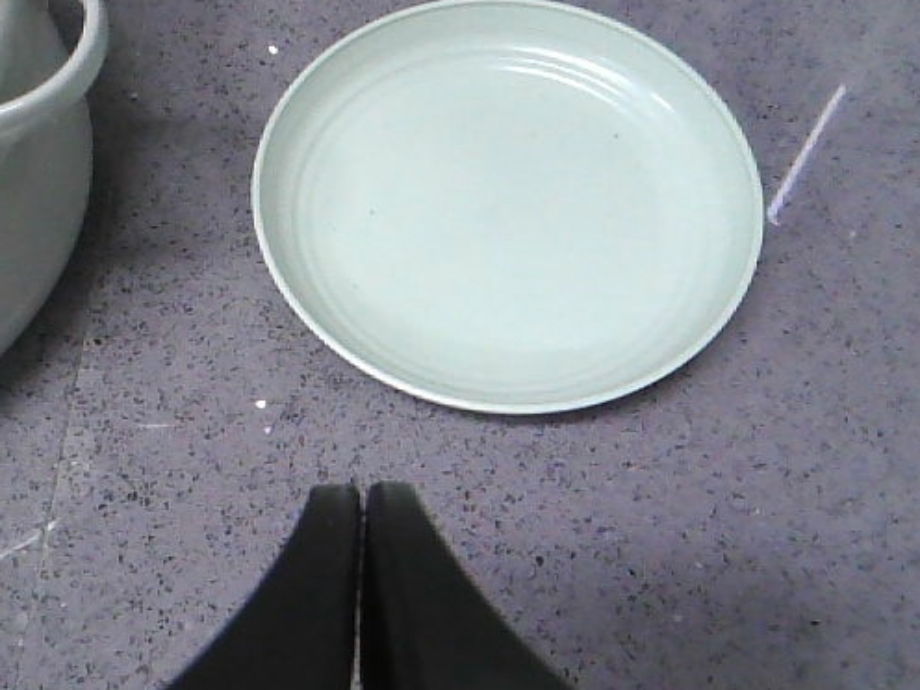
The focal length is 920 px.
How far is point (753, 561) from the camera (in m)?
0.323
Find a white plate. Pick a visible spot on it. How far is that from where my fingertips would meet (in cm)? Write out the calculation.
Where the fingertips would meet: at (370, 552), depth ≈ 12.0 cm
White plate: at (507, 195), depth ≈ 38.0 cm
Ahead = object depth - fingertip depth = 38.0 - 12.0 = 26.0 cm
Right of the fingertips ≈ 5.7 cm
Down from the fingertips ≈ -8.2 cm
Straight-line distance = √(ahead² + right² + down²) = √(26.0² + 5.7² + (-8.2)²) = 27.9 cm
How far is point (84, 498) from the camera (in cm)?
33.7
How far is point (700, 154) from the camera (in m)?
0.373
